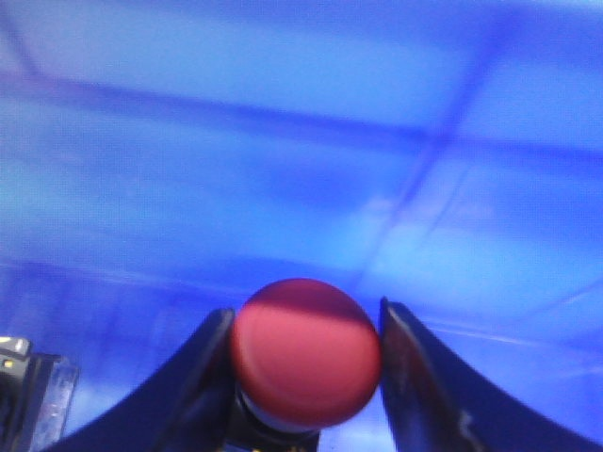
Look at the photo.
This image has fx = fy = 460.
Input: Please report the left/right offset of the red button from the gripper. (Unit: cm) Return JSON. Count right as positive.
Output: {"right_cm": -0.1}
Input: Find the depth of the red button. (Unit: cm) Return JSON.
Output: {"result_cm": 9.9}
